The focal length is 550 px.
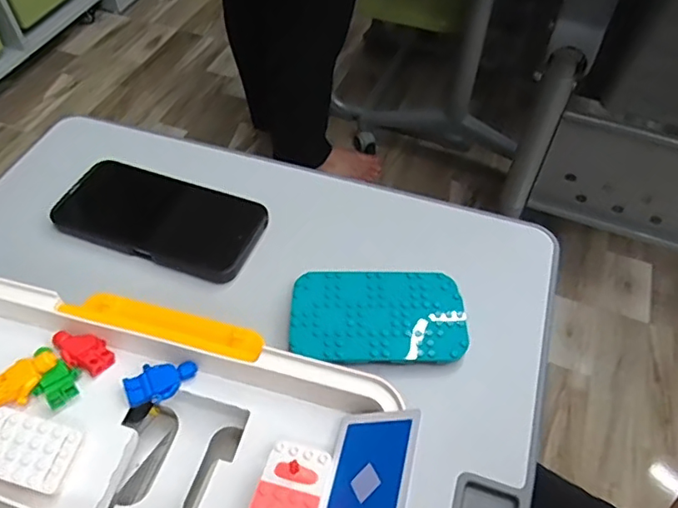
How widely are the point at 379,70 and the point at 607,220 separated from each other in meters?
0.942

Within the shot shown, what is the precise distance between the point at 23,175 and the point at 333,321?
1.054 feet

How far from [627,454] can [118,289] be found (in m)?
0.925

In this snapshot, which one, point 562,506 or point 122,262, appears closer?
point 122,262

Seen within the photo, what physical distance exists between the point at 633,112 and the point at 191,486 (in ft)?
2.783

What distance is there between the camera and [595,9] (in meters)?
0.702

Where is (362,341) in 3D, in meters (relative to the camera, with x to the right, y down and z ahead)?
(0.017, 0.062, 0.384)

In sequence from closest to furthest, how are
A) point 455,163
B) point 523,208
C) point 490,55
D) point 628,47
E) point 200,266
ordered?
1. point 200,266
2. point 628,47
3. point 523,208
4. point 455,163
5. point 490,55

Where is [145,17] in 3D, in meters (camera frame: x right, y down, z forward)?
(-0.641, -0.785, 1.806)

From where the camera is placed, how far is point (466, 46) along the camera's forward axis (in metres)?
1.140

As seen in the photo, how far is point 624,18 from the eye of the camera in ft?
2.332

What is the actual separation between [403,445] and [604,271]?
1.088 meters

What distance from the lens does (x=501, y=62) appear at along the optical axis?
1.517 meters

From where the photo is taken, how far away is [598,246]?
122.9 centimetres

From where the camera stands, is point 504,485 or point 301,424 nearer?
point 301,424

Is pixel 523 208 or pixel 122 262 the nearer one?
pixel 122 262

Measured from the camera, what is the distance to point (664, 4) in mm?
649

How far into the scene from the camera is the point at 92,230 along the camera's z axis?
45.0 centimetres

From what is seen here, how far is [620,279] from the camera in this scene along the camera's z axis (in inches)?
46.75

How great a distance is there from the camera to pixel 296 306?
402 mm

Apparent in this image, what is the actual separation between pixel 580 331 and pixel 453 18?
712 millimetres

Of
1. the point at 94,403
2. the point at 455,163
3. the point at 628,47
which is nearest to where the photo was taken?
the point at 94,403

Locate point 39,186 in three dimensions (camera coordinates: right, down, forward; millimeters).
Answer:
(-264, -59, 481)
